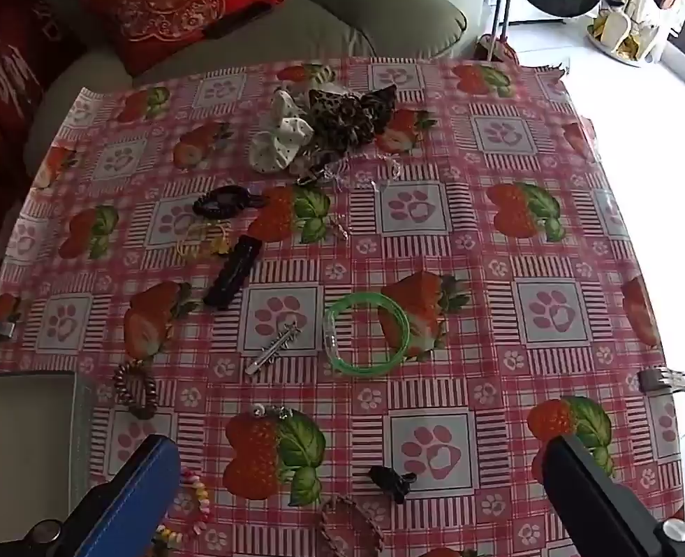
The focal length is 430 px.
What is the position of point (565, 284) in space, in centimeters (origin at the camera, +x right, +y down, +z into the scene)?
(21.9, 0.2, 38.4)

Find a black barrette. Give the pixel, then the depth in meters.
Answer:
[232,274], 0.404 meters

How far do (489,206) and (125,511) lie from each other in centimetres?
43.2

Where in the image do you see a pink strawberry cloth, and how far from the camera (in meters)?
(553,232), 0.416 meters

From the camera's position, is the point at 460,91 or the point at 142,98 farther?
the point at 142,98

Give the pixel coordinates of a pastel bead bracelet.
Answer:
(195,501)

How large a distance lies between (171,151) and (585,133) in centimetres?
54.9

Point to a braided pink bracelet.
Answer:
(348, 529)

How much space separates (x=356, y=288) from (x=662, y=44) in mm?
2308

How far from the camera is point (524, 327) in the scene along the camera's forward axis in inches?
14.36

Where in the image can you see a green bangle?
(368, 333)

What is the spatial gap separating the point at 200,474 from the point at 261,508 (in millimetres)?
60

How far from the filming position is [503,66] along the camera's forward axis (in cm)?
57.2

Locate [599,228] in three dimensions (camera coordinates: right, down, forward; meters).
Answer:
(0.284, -0.062, 0.416)

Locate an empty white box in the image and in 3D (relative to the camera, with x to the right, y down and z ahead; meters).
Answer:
(8, 421), at (-0.364, 0.142, 0.342)

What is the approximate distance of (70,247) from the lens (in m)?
0.453

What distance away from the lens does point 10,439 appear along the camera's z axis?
331 mm

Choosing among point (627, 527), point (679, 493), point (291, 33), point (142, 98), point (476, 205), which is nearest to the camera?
point (627, 527)

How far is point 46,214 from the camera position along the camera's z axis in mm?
490

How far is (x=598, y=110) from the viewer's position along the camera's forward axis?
139.8 centimetres

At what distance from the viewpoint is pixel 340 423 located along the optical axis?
0.335 meters

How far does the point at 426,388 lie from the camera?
343mm

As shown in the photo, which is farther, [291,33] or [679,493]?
[291,33]
